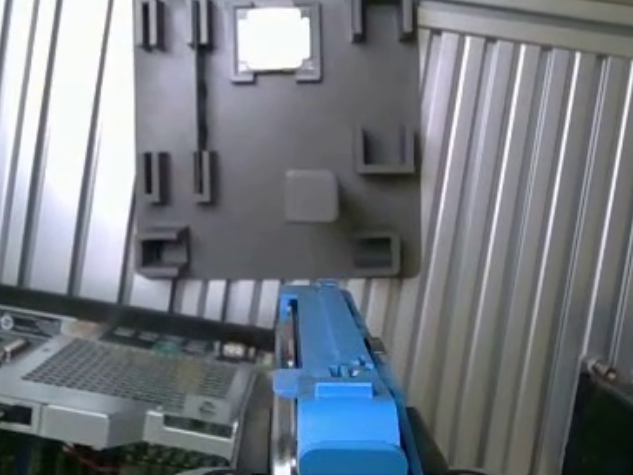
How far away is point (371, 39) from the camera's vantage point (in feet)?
1.589

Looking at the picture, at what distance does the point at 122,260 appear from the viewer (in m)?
0.508

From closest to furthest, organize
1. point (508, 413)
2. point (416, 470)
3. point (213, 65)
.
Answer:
1. point (416, 470)
2. point (213, 65)
3. point (508, 413)

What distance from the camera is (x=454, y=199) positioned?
50.3cm

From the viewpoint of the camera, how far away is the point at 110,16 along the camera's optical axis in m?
0.491

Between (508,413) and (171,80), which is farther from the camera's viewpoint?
(508,413)

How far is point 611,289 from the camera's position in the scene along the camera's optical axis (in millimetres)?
510

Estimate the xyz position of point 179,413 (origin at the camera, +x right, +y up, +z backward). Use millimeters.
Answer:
(-72, -91, -364)

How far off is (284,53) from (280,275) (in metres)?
0.161

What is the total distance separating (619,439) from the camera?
450 millimetres

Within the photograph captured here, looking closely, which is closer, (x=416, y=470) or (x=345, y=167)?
(x=416, y=470)

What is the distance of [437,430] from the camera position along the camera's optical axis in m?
0.524

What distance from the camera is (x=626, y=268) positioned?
1.672ft

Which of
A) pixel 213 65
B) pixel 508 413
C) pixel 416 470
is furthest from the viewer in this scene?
pixel 508 413

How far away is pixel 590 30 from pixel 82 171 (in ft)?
1.266

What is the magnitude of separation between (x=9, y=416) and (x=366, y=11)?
0.345m

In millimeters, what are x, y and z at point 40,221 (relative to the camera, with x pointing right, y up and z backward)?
(-207, 12, -505)

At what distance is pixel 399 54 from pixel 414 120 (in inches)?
1.92

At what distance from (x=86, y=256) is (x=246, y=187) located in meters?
0.132

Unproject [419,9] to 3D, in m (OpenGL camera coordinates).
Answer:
(0.075, 0.166, -0.489)

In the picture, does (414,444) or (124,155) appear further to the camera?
(124,155)

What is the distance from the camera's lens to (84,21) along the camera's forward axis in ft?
1.607

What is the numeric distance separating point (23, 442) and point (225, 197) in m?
0.230
